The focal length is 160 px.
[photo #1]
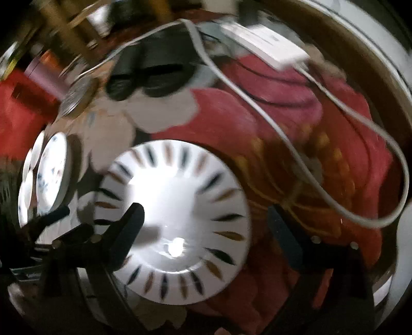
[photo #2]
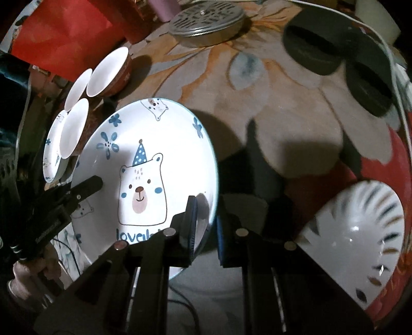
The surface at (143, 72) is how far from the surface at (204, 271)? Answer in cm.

36.4

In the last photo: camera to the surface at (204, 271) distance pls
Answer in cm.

16.5

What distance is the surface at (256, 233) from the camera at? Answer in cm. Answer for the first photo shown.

16.9

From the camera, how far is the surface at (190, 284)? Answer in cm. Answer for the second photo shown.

16.5

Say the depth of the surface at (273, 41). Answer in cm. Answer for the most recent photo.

19.6

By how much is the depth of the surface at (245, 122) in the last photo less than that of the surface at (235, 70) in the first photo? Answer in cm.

6.4

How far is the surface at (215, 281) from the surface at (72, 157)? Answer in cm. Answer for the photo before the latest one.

38.0

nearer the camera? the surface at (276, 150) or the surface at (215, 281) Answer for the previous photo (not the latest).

surface at (215, 281)

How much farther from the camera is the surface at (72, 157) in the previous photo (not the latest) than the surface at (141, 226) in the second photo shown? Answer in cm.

12.7

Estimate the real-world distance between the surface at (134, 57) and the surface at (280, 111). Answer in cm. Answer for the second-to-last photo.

30.6

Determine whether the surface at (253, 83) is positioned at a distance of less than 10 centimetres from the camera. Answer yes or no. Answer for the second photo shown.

No.

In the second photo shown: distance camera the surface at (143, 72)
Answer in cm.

27.0

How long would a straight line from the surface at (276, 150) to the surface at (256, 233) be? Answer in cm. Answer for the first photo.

11.0

